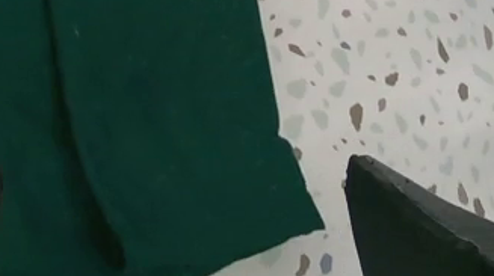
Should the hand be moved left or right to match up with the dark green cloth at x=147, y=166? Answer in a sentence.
To reach the dark green cloth at x=147, y=166, the hand has to go left.

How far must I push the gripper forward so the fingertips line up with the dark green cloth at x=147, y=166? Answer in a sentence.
Depth-wise, along the approach, the dark green cloth at x=147, y=166 lies in front of the fingers by 5.3 inches.

